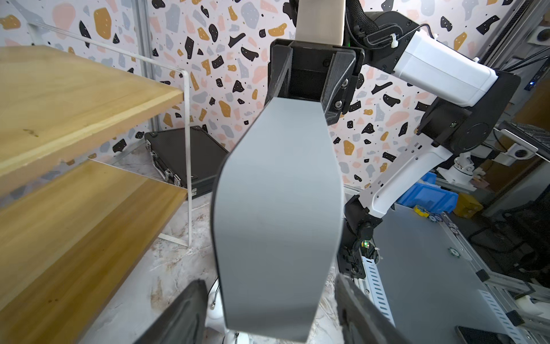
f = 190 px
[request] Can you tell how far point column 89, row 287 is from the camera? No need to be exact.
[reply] 21 cm
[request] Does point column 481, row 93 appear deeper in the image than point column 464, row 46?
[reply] nope
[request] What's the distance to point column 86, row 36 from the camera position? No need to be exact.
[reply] 46 cm
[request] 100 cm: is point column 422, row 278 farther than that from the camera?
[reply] nope
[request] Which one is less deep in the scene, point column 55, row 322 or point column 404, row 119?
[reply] point column 55, row 322
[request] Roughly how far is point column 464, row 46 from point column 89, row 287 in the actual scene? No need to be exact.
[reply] 95 cm
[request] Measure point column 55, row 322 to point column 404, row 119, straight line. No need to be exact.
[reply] 89 cm
